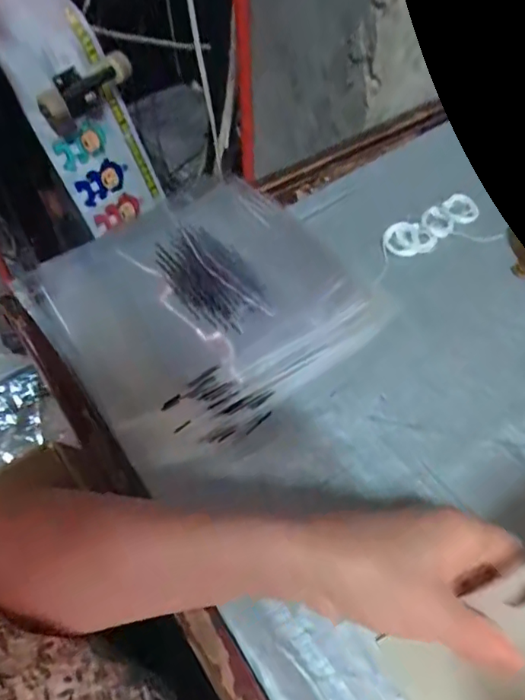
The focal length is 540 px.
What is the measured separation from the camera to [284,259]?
0.51m

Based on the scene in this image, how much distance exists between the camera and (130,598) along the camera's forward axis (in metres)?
0.28

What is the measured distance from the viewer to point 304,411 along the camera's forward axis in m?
0.42

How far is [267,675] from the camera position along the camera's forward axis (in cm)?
31.1

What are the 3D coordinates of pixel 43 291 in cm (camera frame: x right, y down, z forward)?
(-19.6, -5.2, 47.9)

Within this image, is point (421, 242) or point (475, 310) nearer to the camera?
point (475, 310)

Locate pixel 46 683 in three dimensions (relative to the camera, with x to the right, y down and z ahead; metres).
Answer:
(-0.096, 0.148, 0.237)

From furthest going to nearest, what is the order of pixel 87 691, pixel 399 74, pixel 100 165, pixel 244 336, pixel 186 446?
pixel 100 165 → pixel 399 74 → pixel 244 336 → pixel 186 446 → pixel 87 691

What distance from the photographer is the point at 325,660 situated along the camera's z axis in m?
0.32

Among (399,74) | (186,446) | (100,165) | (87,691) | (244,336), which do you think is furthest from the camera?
(100,165)

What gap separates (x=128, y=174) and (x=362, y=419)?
974 millimetres

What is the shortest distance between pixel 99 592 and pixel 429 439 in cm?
26.1

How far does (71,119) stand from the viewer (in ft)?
3.51

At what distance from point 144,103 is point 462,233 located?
5.135 feet

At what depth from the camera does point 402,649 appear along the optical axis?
1.038 feet

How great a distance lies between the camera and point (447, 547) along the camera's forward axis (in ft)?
0.93

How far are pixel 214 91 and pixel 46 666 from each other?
987 mm

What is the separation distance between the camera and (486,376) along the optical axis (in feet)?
1.47

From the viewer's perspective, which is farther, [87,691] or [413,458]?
[413,458]

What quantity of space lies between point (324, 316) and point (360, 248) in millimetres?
108

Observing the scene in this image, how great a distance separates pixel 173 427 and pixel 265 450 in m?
0.07

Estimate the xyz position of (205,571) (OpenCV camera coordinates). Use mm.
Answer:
(-29, 112, 271)

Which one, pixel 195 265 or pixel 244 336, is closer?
pixel 244 336
